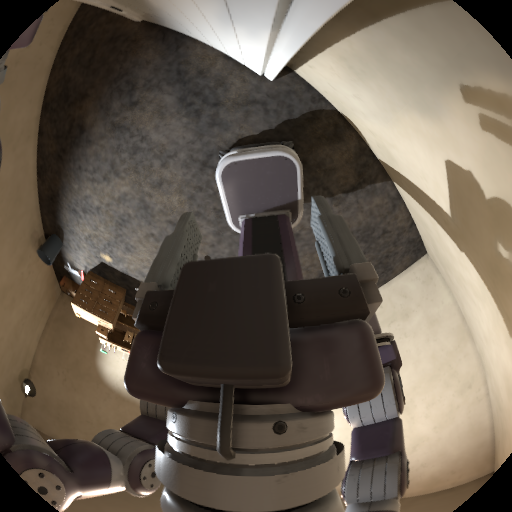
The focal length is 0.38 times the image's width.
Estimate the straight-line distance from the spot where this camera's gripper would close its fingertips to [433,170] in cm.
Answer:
65.4

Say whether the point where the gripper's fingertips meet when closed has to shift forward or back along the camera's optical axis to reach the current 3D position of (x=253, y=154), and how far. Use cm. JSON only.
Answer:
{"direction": "forward", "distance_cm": 59.9}

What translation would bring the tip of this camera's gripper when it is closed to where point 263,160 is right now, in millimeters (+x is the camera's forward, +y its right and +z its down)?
(615, 35, -380)

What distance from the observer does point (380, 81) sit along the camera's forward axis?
262 mm

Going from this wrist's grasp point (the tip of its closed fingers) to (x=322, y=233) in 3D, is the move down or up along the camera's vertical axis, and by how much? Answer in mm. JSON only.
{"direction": "down", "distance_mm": 18}

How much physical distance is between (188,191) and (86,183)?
857 mm

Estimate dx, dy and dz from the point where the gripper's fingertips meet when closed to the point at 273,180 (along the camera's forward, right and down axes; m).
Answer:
(0.683, 0.082, -0.312)

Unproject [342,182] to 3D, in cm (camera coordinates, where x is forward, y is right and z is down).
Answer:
(107.4, 54.0, -45.9)

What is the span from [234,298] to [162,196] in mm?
1308

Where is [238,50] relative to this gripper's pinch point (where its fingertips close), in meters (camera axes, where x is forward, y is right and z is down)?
(0.247, -0.058, -0.683)

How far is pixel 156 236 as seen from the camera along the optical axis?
1.370 metres

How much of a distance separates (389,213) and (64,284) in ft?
12.286

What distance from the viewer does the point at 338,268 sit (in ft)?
0.297

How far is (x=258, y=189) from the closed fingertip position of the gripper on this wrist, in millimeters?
768

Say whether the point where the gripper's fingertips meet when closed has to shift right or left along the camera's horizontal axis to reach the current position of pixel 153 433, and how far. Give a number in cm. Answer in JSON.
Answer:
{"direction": "left", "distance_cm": 15.1}

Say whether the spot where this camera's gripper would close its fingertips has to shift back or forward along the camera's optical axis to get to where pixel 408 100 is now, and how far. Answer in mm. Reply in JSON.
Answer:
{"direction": "forward", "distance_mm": 83}

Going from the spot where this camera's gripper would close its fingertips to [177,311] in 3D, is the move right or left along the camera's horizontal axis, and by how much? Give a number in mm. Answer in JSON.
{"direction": "left", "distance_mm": 18}

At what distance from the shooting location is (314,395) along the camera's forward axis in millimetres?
44

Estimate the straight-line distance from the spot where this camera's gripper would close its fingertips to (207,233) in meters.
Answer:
1.263

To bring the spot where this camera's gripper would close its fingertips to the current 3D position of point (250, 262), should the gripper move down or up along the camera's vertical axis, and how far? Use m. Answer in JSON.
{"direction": "down", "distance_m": 0.034}
